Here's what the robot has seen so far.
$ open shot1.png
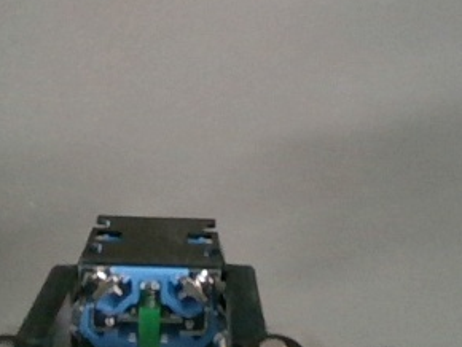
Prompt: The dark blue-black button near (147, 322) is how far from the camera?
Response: About 15 centimeters.

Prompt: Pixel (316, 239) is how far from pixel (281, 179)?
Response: About 4 centimeters.

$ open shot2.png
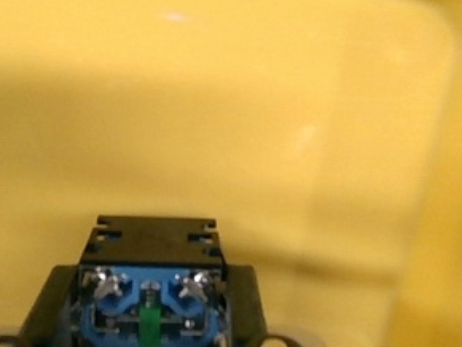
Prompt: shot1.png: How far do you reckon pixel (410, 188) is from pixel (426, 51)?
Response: About 7 centimeters.

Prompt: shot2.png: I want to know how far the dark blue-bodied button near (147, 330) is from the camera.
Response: About 14 centimeters.

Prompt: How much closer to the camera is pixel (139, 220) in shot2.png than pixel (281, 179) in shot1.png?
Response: 16 centimeters.

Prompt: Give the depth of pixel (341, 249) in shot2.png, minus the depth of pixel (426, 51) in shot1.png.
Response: -12 centimeters.

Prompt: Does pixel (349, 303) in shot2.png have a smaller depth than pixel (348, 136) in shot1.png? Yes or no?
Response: Yes.

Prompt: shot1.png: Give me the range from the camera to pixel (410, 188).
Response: About 33 centimeters.

